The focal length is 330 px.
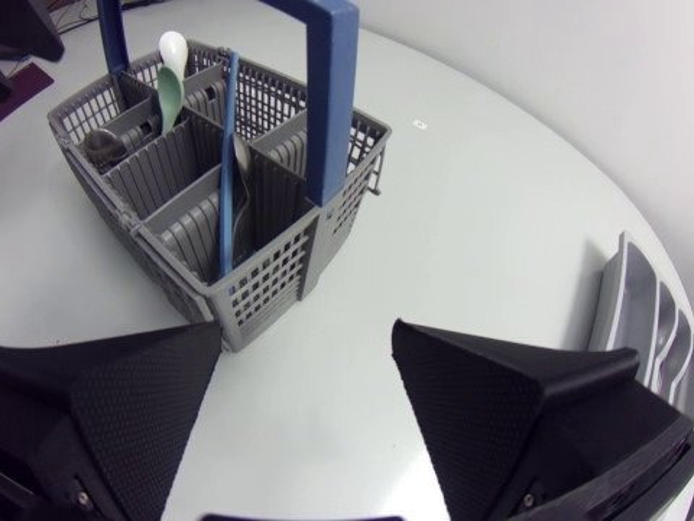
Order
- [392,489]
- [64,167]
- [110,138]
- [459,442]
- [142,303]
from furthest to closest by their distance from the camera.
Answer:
[64,167] > [142,303] > [392,489] > [110,138] > [459,442]

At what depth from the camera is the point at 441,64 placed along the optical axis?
547 mm

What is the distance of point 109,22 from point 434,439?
0.309 m

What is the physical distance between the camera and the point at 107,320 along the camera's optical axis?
0.679ft

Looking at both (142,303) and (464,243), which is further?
(464,243)

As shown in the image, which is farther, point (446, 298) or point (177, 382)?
point (446, 298)

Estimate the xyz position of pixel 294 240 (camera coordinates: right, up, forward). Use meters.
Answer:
(-0.026, 0.010, 0.160)

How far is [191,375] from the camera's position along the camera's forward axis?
8.3 cm

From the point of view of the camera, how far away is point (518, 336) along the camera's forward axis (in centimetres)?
27.3

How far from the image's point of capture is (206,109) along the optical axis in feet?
0.774

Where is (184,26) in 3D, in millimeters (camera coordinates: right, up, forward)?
(-322, 482, 488)

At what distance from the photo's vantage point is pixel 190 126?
18.2cm

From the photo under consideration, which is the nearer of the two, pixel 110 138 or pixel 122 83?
pixel 110 138

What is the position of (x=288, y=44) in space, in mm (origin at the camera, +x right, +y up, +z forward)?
(-94, 379, 480)

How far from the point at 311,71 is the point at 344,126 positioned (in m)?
0.029

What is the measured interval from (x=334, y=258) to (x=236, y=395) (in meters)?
0.136

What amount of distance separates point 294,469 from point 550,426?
0.641ft

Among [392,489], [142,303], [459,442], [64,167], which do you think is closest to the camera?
[459,442]

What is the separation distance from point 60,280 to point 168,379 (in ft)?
0.828

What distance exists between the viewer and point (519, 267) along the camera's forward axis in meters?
0.315

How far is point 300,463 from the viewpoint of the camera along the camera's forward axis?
19.1 centimetres

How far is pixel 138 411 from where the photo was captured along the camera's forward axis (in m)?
0.054

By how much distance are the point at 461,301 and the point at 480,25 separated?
532 mm
